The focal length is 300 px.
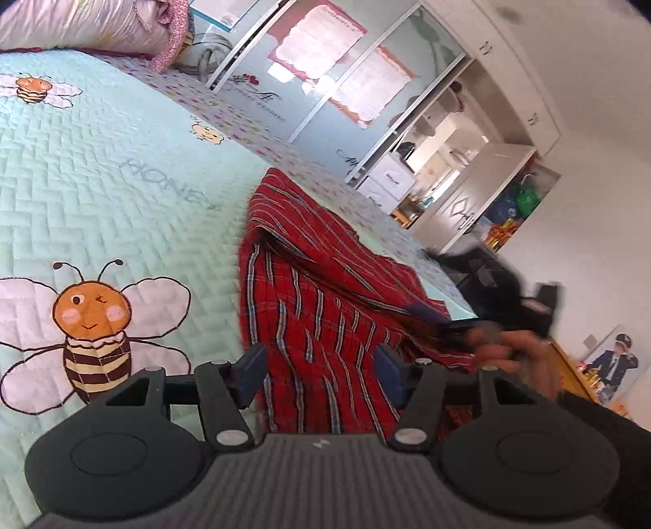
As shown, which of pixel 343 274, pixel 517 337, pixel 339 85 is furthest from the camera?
pixel 339 85

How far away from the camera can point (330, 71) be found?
170.6 centimetres

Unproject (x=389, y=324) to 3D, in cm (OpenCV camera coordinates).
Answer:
(8.3, 6.0, 35.7)

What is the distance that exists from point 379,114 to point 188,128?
1.798 metres

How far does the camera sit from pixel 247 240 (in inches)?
11.23

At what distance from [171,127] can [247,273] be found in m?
0.387

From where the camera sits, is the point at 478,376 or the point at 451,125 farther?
the point at 451,125

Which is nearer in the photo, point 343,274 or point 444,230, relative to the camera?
point 343,274

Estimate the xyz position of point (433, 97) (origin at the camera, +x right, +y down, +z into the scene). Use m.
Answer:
(0.838, -1.329, 1.875)

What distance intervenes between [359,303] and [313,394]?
0.162 metres

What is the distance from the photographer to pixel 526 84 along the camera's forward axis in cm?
174.5

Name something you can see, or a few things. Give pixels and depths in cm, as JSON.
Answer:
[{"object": "mint-green quilt", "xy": [121, 195], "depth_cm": 23.6}, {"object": "open cupboard", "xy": [517, 203], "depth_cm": 224.1}, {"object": "red striped plaid garment", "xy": [325, 293], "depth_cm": 30.7}, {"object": "large cartoon bee", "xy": [92, 321], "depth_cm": 14.0}]

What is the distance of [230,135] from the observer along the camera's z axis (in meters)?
0.702

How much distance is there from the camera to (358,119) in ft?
6.355

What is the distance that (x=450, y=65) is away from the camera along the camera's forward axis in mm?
1715

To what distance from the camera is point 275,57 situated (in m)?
1.600

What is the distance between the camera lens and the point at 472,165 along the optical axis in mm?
2696

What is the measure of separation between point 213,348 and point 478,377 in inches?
6.57
